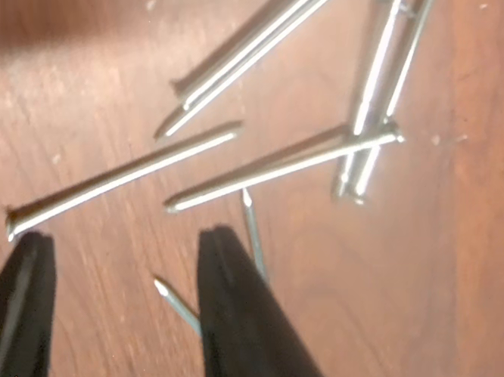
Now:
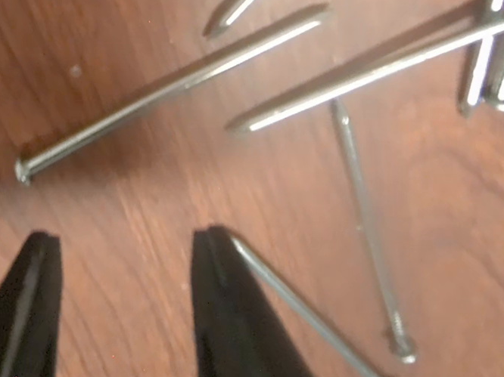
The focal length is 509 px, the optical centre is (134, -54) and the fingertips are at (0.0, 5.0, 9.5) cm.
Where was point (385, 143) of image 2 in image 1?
[277, 221]
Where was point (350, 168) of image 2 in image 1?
[251, 237]
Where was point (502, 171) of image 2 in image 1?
[360, 244]
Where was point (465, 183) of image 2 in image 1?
[334, 251]
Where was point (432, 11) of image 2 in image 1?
[315, 130]
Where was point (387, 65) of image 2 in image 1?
[283, 167]
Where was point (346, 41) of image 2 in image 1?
[254, 148]
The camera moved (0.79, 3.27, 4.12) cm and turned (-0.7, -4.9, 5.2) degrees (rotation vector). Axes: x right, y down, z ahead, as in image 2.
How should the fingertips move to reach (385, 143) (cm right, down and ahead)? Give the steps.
Match in image 1: (277, 221)
Lens distortion: small, but non-square pixels can throw off triangulation
Depth ~ 12.4 cm
Right of the camera ~ 6.1 cm
Down from the camera ~ 4.5 cm
From the fingertips = (right, down, depth) - fingertips = (6.1, 4.5, 12.4) - (0.0, 5.0, 9.5) = (6.1, -0.5, 2.9) cm
Between the fingers? no
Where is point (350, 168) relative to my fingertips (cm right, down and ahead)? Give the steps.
Match in image 1: (251, 237)
Lens distortion: small, but non-square pixels can throw off triangulation
Depth ~ 12.4 cm
Right of the camera ~ 5.3 cm
Down from the camera ~ 5.1 cm
From the fingertips = (right, down, depth) - fingertips = (5.3, 5.1, 12.4) - (0.0, 5.0, 9.5) = (5.3, 0.1, 2.9) cm
Between the fingers? no
